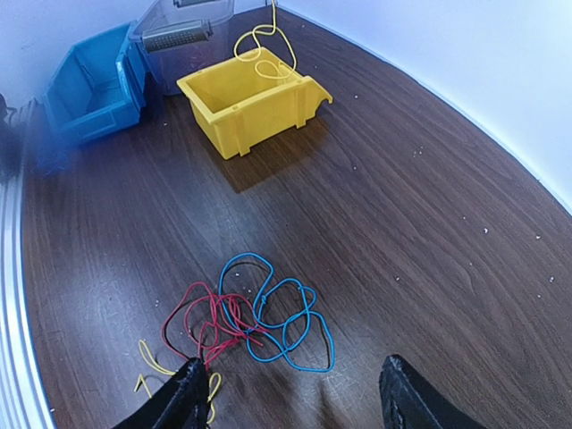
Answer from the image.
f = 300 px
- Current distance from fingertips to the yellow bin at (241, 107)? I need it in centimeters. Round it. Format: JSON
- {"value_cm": 30}
